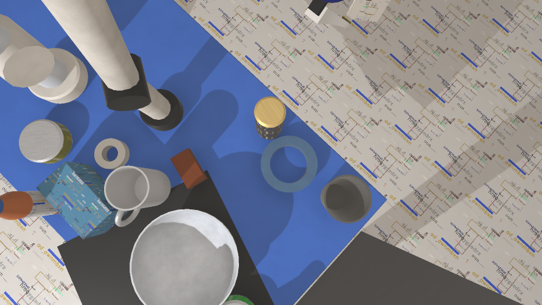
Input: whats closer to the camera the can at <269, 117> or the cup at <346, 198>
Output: the can
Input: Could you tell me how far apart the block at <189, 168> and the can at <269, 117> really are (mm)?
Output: about 206 millimetres
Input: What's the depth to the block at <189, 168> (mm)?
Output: about 588 millimetres
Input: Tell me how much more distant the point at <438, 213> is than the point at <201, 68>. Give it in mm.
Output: about 788 millimetres
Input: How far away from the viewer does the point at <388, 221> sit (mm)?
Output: about 1416 millimetres
